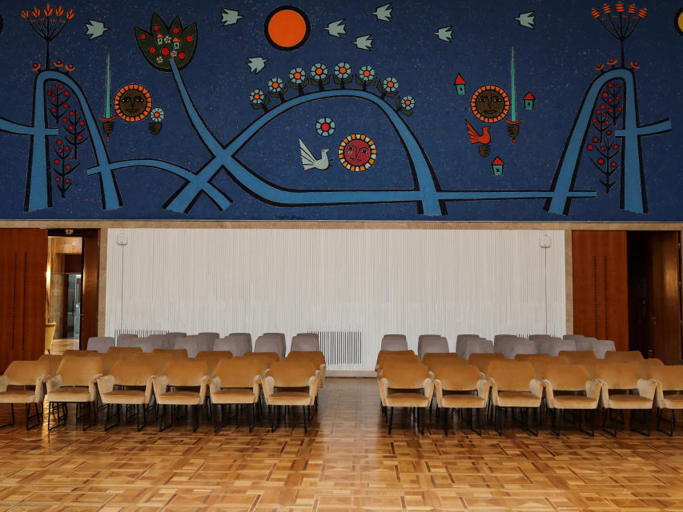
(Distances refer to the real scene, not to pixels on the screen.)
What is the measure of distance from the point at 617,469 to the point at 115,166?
11812mm

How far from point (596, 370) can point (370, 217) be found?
6.86 meters

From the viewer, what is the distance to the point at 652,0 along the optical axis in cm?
1408

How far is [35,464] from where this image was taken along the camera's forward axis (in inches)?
237

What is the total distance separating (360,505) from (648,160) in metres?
11.9

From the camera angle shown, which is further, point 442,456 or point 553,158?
point 553,158

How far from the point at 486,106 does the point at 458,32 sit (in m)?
1.79

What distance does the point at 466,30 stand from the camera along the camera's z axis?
45.9 feet

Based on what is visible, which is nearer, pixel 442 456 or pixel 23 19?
pixel 442 456

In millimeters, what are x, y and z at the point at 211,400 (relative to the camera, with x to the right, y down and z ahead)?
(-1569, 1747, 7507)

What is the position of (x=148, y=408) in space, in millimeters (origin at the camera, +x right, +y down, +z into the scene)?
(-2824, 2232, 9084)

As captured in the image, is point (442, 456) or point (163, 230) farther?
point (163, 230)

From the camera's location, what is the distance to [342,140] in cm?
1388

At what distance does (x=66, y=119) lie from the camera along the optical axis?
13988 millimetres

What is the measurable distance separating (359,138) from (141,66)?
5.20 meters

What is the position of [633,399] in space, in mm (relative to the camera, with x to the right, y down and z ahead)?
(3559, 1750, 7565)

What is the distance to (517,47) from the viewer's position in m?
14.0

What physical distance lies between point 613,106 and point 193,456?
12.0 m

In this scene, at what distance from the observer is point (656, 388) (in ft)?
25.1

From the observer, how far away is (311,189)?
45.4 ft

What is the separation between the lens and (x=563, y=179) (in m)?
13.8
